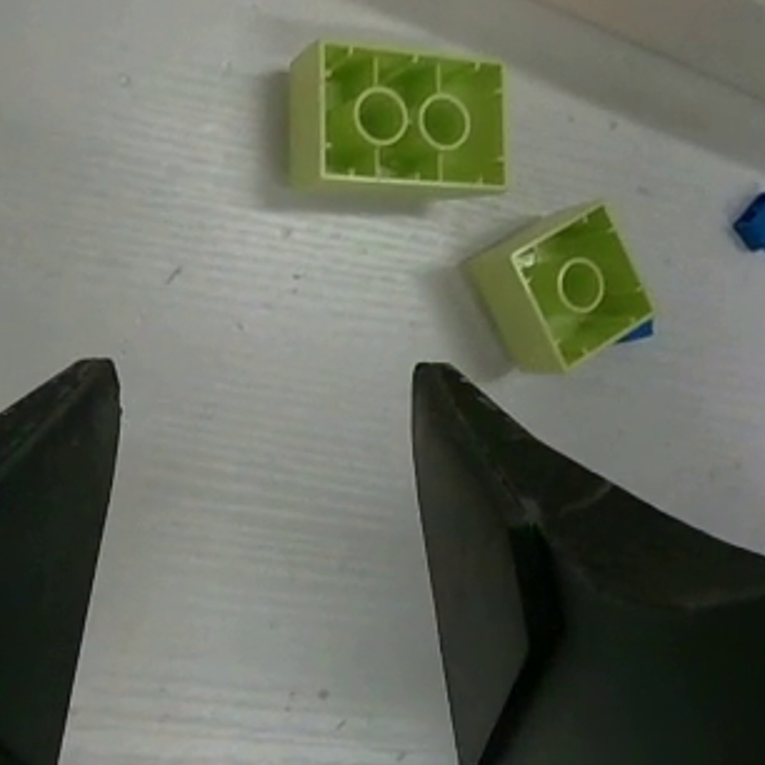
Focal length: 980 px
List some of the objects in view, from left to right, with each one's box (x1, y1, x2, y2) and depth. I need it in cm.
1. green toy block: [290, 42, 508, 195], 22.3 cm
2. green toy block: [465, 202, 655, 372], 24.1 cm

